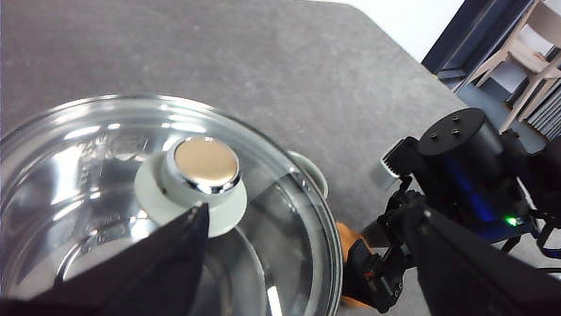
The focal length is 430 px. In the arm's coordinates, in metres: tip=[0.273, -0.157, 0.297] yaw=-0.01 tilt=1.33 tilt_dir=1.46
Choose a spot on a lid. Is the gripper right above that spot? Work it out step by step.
Lid: pixel (113, 214)
Going straight down, the gripper lands: below the picture
Error right in the picture ~ -0.080 m
Error up in the picture ~ 0.147 m
Picture right, in the arm's axes = (cos(yaw), sin(yaw)) = (cos(-0.01), sin(-0.01)) = (1.000, -0.010)
Picture up, in the arm's axes = (-sin(yaw), cos(yaw)) = (0.010, 1.000)
Move = error right * picture right + error up * picture up = -0.080 * (1.000, -0.010) + 0.147 * (0.010, 1.000) = (-0.079, 0.148) m
Goal = tip + move = (0.273, -0.157) + (-0.079, 0.148) = (0.194, -0.009) m
Distance to move = sqrt((-0.079)**2 + 0.148**2) = 0.168 m
Lined up (within 0.02 m)? 0.168 >= 0.02, so no
